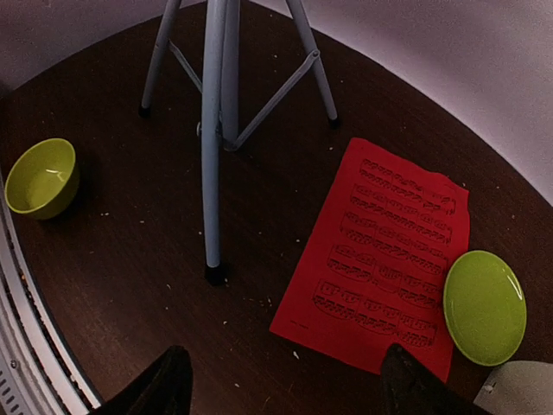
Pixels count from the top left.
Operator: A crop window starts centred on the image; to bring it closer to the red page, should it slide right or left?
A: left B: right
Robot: B
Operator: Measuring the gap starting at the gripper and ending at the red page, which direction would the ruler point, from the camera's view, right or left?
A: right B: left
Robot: A
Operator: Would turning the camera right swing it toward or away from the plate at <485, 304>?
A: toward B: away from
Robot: A
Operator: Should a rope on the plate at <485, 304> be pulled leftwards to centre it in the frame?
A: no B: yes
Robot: B
